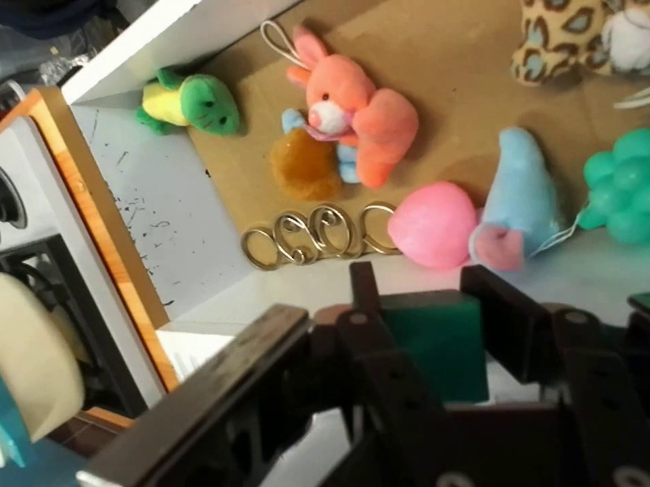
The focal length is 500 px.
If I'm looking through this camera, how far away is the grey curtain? No grey curtain in view, so I can't say.
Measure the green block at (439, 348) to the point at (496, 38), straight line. 13.6 cm or so.
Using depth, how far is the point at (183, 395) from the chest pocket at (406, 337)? There isn't a chest pocket in this view.
